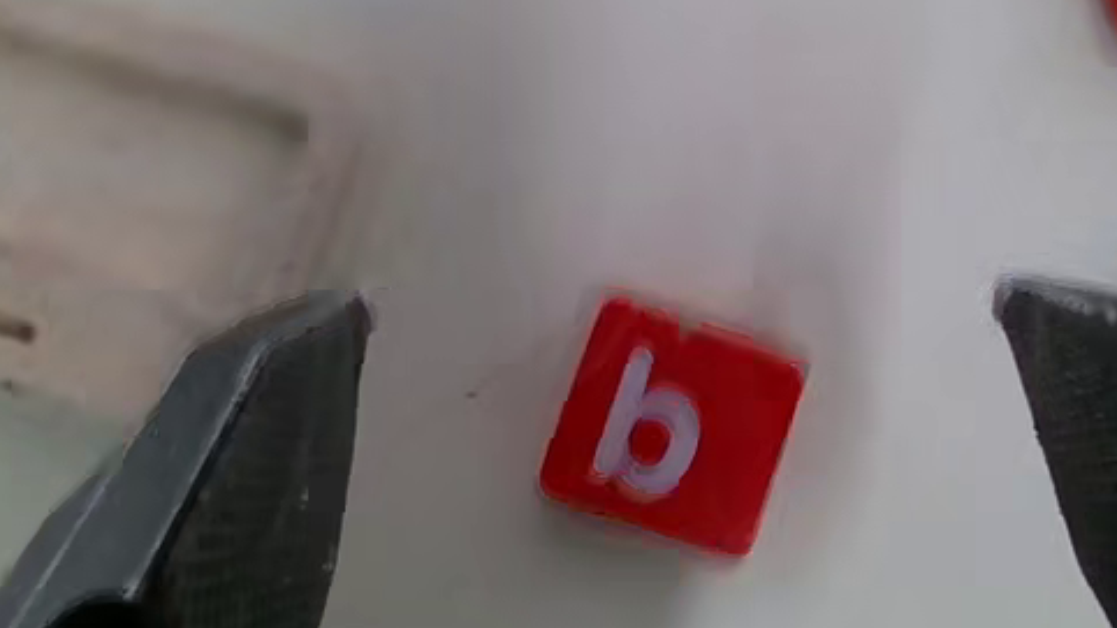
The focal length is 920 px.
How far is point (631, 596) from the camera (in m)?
0.13
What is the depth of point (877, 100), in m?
0.14
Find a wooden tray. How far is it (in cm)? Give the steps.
Pixel: (98, 181)
Opposite edges: (10, 385), (121, 10)
Size in the image = sqrt((121 - 10)^2 + (385 - 10)^2) = 391 px
Real size ≈ 5.9 cm
Distance from the camera = focal length * real size / size in the image = 920 * 5.9 / 391 = 13.9 cm
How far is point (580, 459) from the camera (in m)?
0.13
